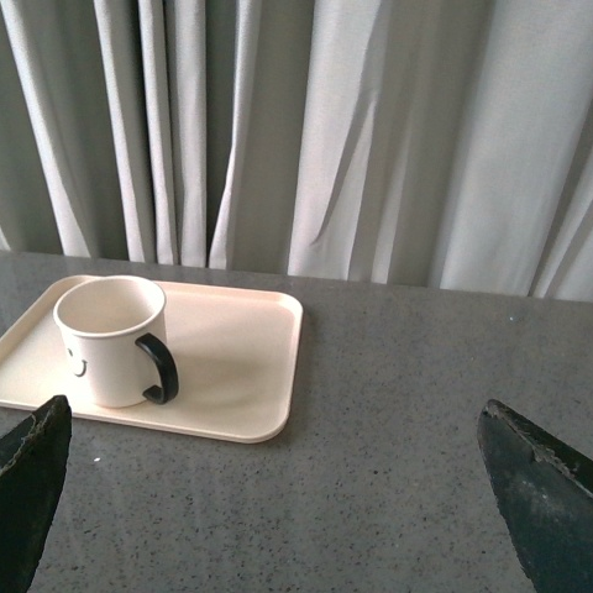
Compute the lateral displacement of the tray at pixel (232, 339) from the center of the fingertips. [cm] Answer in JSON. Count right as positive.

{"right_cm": -1.2}

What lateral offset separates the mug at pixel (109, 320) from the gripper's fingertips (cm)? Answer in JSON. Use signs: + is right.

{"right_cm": -12.9}

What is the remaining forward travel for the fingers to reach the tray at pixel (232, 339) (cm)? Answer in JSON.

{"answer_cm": 36.0}

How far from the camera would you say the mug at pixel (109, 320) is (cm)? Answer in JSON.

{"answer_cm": 47.1}

